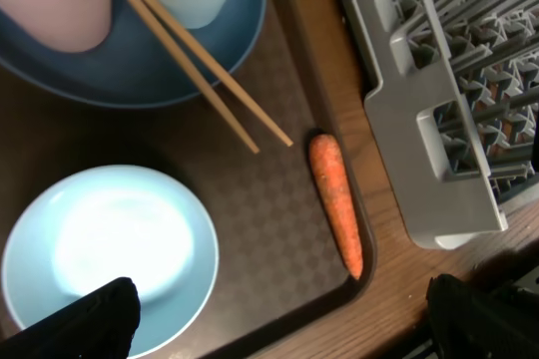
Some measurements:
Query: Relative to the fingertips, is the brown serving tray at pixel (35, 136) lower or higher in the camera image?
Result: In the camera image, the brown serving tray at pixel (35, 136) appears higher than the fingertips.
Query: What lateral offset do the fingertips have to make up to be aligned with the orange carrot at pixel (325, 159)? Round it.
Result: To line the gripper up with the orange carrot, it needs to move 4 centimeters to the right.
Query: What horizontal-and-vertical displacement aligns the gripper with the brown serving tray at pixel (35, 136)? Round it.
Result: For the TCP to aim directly at the brown serving tray, the required in-plane correction is 17 centimeters to the left and 0 centimeters up.
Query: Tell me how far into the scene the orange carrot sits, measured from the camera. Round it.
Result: From the viewpoint of this photo, the orange carrot is 28 centimeters away.
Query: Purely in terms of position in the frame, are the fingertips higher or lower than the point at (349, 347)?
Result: The fingertips are higher in the frame.
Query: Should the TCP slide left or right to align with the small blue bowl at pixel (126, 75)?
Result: For alignment with the small blue bowl at pixel (126, 75), the direction of travel is left.
